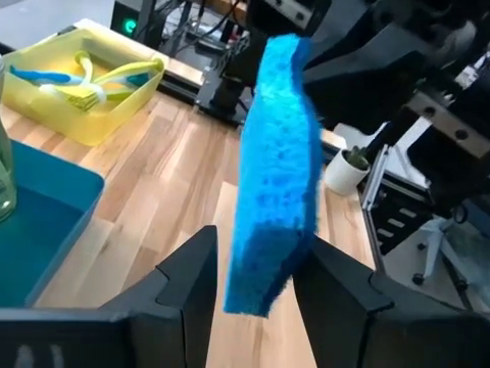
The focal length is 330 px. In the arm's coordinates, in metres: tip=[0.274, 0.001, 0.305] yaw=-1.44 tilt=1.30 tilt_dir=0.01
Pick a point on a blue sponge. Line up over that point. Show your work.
Blue sponge: pixel (278, 175)
Where the gripper would land: (260, 244)
Gap right in the image ≈ -0.011 m, after correcting for the viewing angle (in raw pixels, the point is right of the landing spot)
Gap up in the image ≈ -0.008 m, after correcting for the viewing angle (in raw pixels, the point is above the landing spot)
Image right, in the arm's axes = (cos(yaw), sin(yaw)) = (cos(-1.44), sin(-1.44)) = (0.130, -0.991)
Image up, in the arm's axes = (-sin(yaw), cos(yaw)) = (0.991, 0.130)
Move = gap right × image right + gap up × image up = -0.011 × (0.130, -0.991) + (-0.008) × (0.991, 0.130) = (-0.009, 0.010) m
Goal = tip + move = (0.274, 0.001) + (-0.009, 0.010) = (0.265, 0.011) m
Distance to move = √((-0.009)² + 0.010²) = 0.013 m
Lined up before moving (within 0.02 m)? 0.013 < 0.02, so yes
